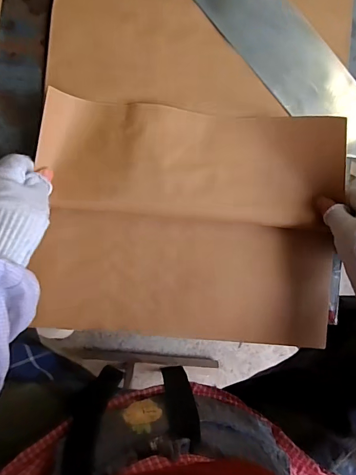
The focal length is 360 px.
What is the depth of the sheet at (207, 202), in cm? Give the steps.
Endpoints: (36, 164), (345, 164)
Physical size: about 35.2 cm
Size in pixels = 345 - 36 = 309 px
Distance from the camera = focal length * physical size / size in pixels = 360 * 35.2 / 309 = 41.0 cm
